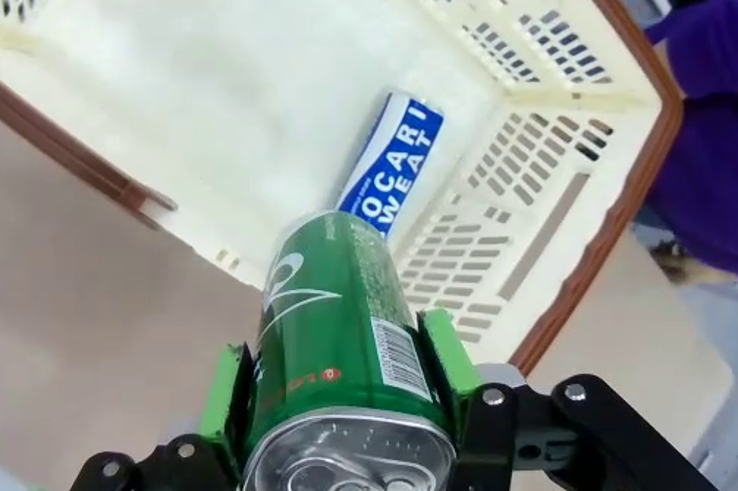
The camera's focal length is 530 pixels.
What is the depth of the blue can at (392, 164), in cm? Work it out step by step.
Real size: about 5.2 cm
Edges: (364, 150), (419, 177)
Size in pixels = sqrt((419 - 364)^2 + (177 - 150)^2) = 61 px
Depth = focal length * real size / size in pixels = 530 * 5.2 / 61 = 45.2 cm
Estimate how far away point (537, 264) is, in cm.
32.8
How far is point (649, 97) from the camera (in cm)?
30.6
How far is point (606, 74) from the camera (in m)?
0.323
